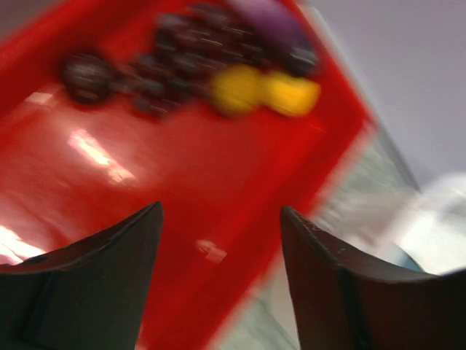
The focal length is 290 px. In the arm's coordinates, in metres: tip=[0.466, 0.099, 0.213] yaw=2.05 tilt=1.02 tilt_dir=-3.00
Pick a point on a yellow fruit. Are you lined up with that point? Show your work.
Yellow fruit: pixel (237, 84)
Spot straight below the gripper: (147, 200)
Gap right in the picture ~ 0.079 m
Gap up in the picture ~ 0.124 m
Picture right, in the arm's axes = (cos(yaw), sin(yaw)) = (cos(2.05), sin(2.05)) = (-0.461, 0.887)
Picture up, in the arm's axes = (-sin(yaw), cos(yaw)) = (-0.887, -0.461)
Move = gap right * picture right + gap up * picture up = 0.079 * (-0.461, 0.887) + 0.124 * (-0.887, -0.461) = (-0.146, 0.013) m
Target = tip + move = (0.466, 0.099) + (-0.146, 0.013) = (0.320, 0.112) m
Distance to move = sqrt((-0.146)**2 + 0.013**2) = 0.147 m
Lined up (within 0.02 m)? 0.147 >= 0.02, so no
